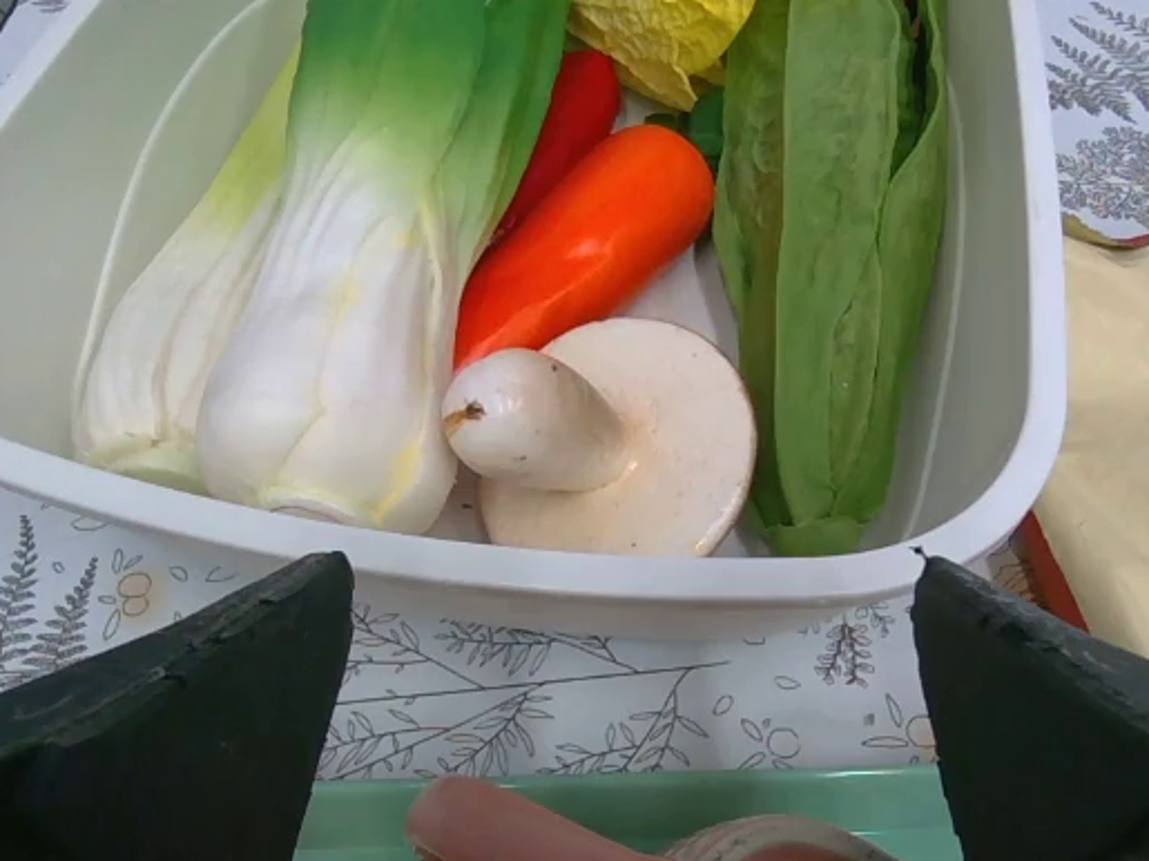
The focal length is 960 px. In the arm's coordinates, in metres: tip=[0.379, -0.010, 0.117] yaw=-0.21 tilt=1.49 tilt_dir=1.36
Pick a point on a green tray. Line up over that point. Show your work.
Green tray: pixel (643, 810)
Going straight down, the gripper lands at: (622, 769)
Error right in the image ≈ 0.005 m
Error up in the image ≈ -0.009 m
Image right, in the arm's axes = (cos(yaw), sin(yaw)) = (cos(-0.21), sin(-0.21)) = (0.978, -0.208)
Image up, in the arm's axes = (-sin(yaw), cos(yaw)) = (0.208, 0.978)
Move = error right × image right + error up × image up = 0.005 × (0.978, -0.208) + (-0.009) × (0.208, 0.978) = (0.003, -0.010) m
Goal = tip + move = (0.379, -0.010) + (0.003, -0.010) = (0.382, -0.020) m
Length of the move = √(0.003² + (-0.010)²) = 0.010 m
Lined up already (within 0.02 m)? 0.010 < 0.02, so yes
